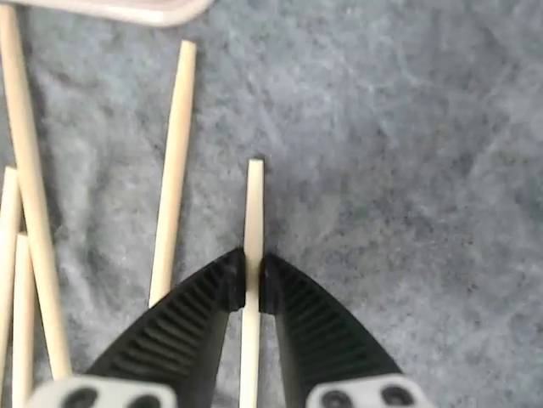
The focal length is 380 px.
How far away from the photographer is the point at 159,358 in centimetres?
8.4

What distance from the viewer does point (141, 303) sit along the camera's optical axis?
4.95 inches

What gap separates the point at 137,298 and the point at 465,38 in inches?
4.90

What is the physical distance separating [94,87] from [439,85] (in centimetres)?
9.8

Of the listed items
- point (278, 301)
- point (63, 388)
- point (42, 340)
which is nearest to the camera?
point (63, 388)

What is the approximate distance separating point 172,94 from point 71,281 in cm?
6.9

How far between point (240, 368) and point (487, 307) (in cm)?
8.3

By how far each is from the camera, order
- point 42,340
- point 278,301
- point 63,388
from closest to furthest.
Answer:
point 63,388 → point 278,301 → point 42,340

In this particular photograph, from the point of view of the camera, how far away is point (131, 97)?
11.1cm

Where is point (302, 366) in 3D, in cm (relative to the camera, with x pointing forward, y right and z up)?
(8.4, 0.5, -3.6)

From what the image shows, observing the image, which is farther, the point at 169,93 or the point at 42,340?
the point at 42,340

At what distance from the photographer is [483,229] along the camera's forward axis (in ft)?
0.380

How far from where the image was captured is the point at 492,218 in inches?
4.52

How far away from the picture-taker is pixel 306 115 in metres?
0.110

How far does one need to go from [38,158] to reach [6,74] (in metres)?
0.025

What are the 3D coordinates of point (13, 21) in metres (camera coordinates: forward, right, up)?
(0.106, -0.075, 0.051)

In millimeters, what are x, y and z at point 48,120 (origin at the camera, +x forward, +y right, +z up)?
(113, -68, 25)

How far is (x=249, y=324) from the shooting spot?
125mm

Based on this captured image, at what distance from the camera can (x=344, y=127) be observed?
0.110 meters

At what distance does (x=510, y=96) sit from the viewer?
107 mm

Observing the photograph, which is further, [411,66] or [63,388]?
[411,66]

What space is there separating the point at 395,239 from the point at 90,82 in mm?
101
